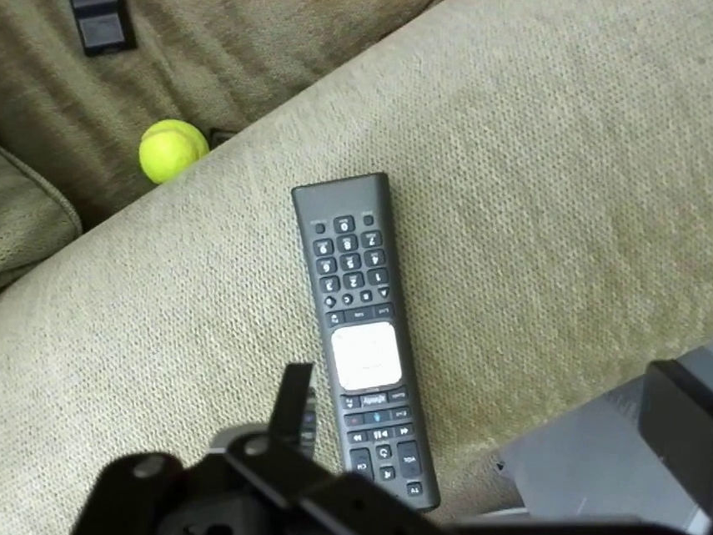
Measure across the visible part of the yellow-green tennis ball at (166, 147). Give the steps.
True size ~ 5.7 cm
Edge pixels: (141, 166), (195, 128)
Size in the image = sqrt((195 - 141)**2 + (166 - 128)**2) = 66 px
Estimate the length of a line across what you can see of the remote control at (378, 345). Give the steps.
True size ~ 4.4 cm
Edge pixels: (325, 354), (409, 340)
Size in the image = sqrt((409 - 325)**2 + (354 - 340)**2) = 85 px
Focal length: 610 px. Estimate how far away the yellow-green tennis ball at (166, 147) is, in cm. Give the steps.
Depth = focal length * true size / size in the image = 610 * 5.7 / 66 = 52.7 cm
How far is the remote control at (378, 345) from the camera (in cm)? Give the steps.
Depth = focal length * true size / size in the image = 610 * 4.4 / 85 = 31.6 cm
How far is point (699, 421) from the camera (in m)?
0.13
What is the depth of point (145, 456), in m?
0.11
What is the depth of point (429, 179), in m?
0.33
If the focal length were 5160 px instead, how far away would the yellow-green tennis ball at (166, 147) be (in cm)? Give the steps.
Depth = focal length * true size / size in the image = 5160 * 5.7 / 66 = 445.6 cm
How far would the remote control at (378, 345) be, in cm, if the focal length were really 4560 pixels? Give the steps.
Depth = focal length * true size / size in the image = 4560 * 4.4 / 85 = 236.0 cm
